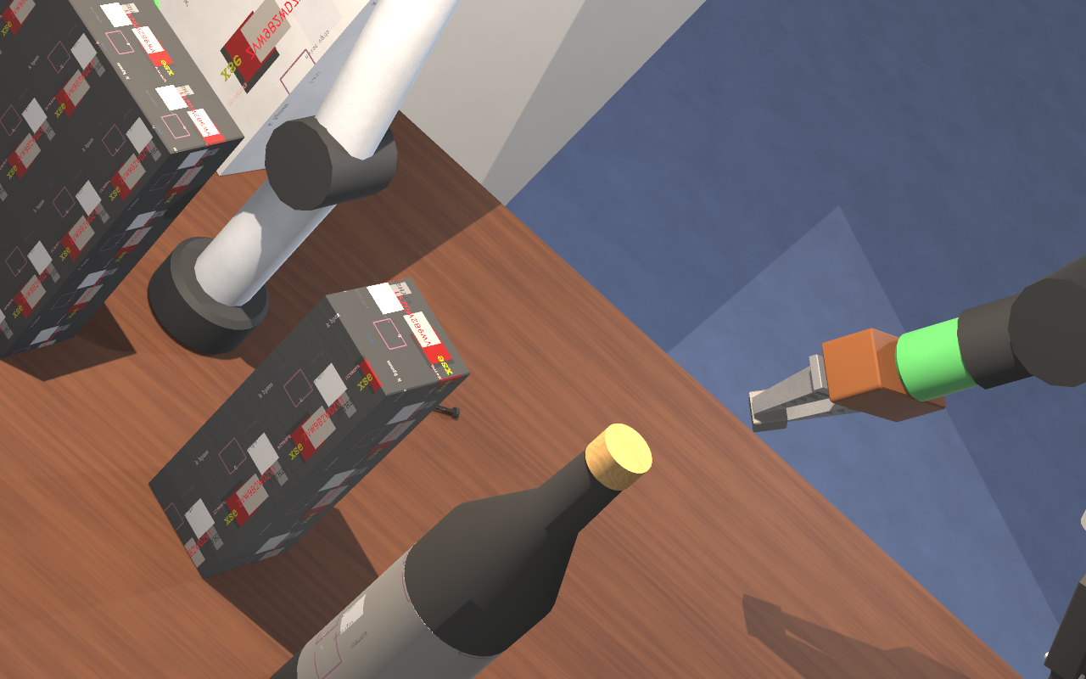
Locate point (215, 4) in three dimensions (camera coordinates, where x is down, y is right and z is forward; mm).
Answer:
(-218, -214, 1730)

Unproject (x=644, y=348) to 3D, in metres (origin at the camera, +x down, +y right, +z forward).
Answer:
(0.006, 0.074, 1.927)

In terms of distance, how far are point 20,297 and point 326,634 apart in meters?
0.264

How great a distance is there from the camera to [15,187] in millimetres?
1505

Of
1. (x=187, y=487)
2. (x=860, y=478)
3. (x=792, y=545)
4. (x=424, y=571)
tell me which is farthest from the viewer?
(x=860, y=478)

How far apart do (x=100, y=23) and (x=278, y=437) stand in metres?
0.249

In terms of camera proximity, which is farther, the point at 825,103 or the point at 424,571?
the point at 825,103

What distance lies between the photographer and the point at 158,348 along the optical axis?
162.9cm

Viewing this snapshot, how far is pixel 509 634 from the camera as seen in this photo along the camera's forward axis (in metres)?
1.410

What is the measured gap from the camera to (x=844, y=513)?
10.580 feet

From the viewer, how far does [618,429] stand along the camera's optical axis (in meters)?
1.356

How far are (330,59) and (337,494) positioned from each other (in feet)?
1.002

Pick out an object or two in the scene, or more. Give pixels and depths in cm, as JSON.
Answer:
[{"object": "bottle", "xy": [473, 577], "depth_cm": 138.9}]

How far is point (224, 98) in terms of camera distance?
173.9 cm

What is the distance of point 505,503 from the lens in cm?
139.4

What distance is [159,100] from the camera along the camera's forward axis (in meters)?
1.443

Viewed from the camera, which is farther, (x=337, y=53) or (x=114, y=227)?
(x=337, y=53)

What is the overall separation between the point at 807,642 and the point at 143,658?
54.6cm
